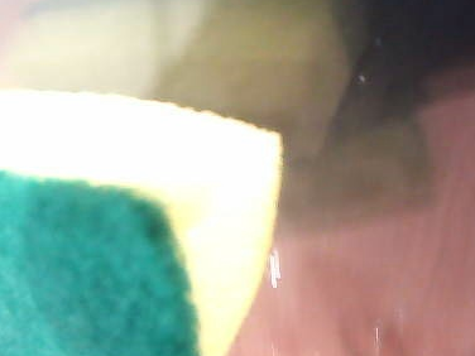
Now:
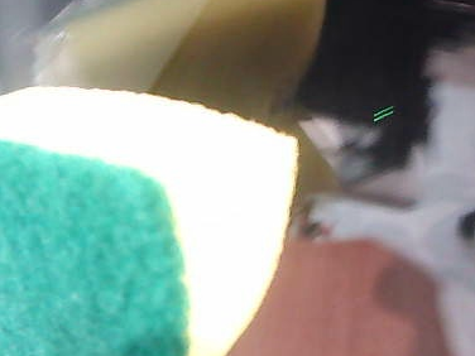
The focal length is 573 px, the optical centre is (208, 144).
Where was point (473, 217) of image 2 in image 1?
out of view
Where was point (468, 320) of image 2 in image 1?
out of view
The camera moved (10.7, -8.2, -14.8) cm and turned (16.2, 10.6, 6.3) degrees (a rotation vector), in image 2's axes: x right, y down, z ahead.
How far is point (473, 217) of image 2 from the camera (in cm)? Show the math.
In image 1: out of view, so can't triangulate
Estimated depth ≈ 183.5 cm
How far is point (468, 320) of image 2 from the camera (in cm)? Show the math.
In image 1: out of view, so can't triangulate
Estimated depth ≈ 152.4 cm
